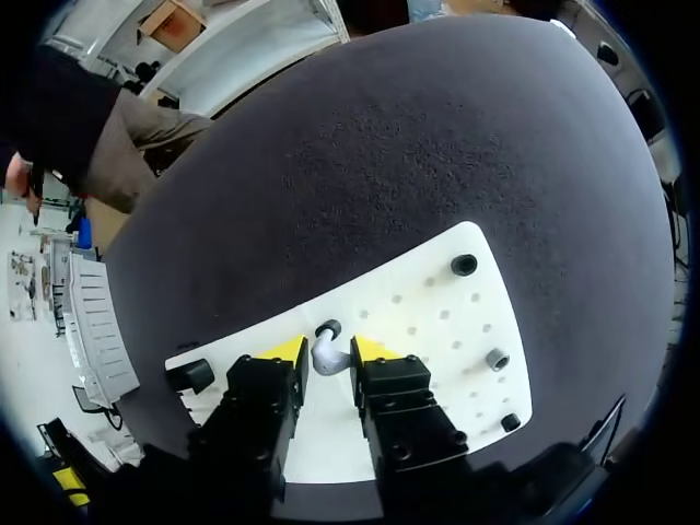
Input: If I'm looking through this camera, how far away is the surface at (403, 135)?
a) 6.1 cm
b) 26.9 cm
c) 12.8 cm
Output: c
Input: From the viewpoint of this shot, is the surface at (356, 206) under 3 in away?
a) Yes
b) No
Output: b
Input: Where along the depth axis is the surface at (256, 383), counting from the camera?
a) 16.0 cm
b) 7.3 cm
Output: b
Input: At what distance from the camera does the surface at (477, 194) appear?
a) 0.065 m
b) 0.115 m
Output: b
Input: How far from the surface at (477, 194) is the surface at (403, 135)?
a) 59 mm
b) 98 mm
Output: a
